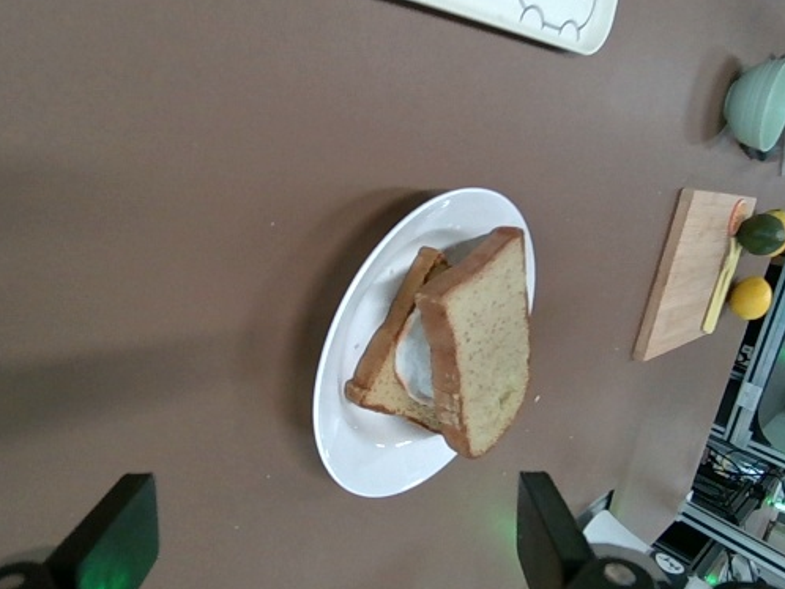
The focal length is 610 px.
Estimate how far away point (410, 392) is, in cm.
41.4
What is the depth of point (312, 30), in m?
0.309
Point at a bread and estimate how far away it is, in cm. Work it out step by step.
Location: (475, 306)
Edge pixels: (469, 254), (479, 454)
Size in the image = √((479 − 469)² + (454 − 254)²) = 200 px
Actual size ≈ 13.6 cm
Distance = focal length × actual size ÷ size in the image = 610 × 13.6 ÷ 200 = 41.5 cm
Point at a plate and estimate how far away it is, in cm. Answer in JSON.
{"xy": [374, 452], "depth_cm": 42.3}
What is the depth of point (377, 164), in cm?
37.1
